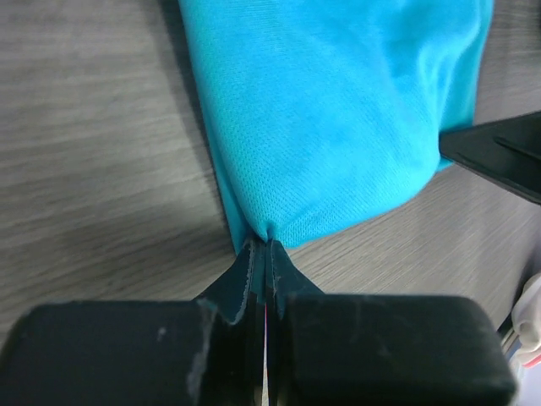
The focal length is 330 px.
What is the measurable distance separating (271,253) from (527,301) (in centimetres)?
57.1

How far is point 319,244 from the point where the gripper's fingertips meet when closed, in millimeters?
47

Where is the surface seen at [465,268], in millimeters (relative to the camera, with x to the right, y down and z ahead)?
(204, 67, 346)

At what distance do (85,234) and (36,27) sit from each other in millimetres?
61

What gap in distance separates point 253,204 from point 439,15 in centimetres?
16.2

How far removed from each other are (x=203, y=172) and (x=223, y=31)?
5.2cm

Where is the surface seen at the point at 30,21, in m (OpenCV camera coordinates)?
(-0.065, -0.050, 0.089)

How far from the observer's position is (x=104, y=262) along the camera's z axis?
0.371 feet

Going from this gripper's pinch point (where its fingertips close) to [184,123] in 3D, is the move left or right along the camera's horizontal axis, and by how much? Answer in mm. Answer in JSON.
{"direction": "left", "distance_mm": 29}

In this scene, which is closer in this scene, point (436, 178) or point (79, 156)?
point (79, 156)

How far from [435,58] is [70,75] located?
19.1cm

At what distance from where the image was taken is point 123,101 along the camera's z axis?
0.107 m

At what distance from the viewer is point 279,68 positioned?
5.38 inches

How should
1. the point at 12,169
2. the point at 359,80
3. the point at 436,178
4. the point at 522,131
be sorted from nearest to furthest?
the point at 12,169 → the point at 359,80 → the point at 522,131 → the point at 436,178

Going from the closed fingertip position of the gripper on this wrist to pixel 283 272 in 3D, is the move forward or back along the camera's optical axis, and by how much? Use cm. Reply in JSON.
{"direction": "back", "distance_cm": 5.1}

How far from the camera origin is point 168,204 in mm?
124

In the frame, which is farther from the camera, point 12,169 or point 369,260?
point 369,260

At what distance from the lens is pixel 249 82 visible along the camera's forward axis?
0.128 m

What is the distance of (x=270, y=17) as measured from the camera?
0.132m

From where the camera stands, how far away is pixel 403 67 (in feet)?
0.596

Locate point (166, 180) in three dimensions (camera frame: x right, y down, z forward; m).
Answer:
(-0.038, -0.009, 0.122)

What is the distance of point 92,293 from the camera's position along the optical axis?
0.369 feet

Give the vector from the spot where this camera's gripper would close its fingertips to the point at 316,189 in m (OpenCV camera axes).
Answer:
(0.024, -0.025, 0.002)

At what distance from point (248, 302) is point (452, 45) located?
20.6 cm

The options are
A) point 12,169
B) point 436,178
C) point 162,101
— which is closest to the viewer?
point 12,169

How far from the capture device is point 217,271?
0.144m

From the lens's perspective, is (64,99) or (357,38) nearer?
(64,99)
